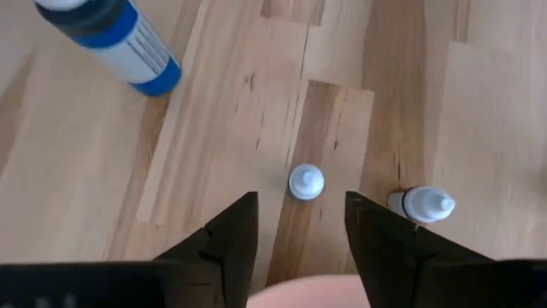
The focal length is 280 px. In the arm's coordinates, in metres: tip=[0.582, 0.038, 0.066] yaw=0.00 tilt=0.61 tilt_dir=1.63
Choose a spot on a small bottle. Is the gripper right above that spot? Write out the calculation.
Small bottle: at (305, 181)
Spot straight below the gripper: (300, 210)
Gap right in the picture ≈ 0.001 m
Gap up in the picture ≈ 0.010 m
Picture right, in the arm's axes = (cos(yaw), sin(yaw)) = (cos(0.00), sin(0.00)) = (1.000, 0.000)
Picture up, in the arm's axes = (-sin(yaw), cos(yaw)) = (0.000, 1.000)
Move = gap right * picture right + gap up * picture up = 0.001 * (1.000, 0.000) + 0.010 * (0.000, 1.000) = (0.001, 0.010) m
Goal = tip + move = (0.582, 0.038) + (0.001, 0.010) = (0.583, 0.048) m
Distance to move = sqrt(0.001^2 + 0.010^2) = 0.010 m
Lined up (within 0.02 m)? 0.010 < 0.02, so yes
